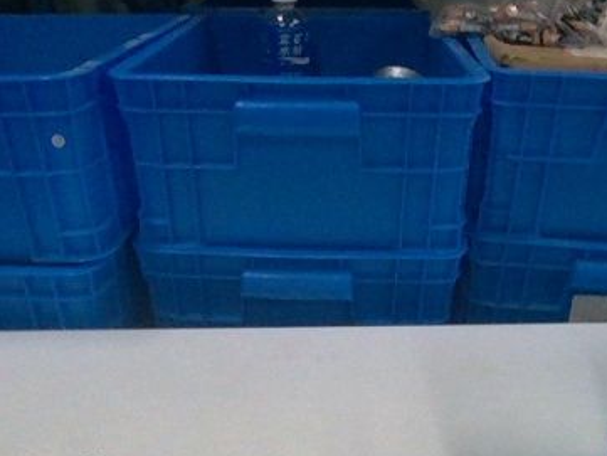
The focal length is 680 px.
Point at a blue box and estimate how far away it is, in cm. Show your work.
Pixel: (342, 157)
Edges: (130, 131), (469, 131)
Span in pixels = 469 - 130 = 339 px
Real span ≈ 29.0 cm
Distance from the camera = focal length * real span / span in pixels = 680 * 29.0 / 339 = 58.2 cm
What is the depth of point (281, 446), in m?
0.482
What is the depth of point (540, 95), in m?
0.598
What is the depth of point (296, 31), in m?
0.843
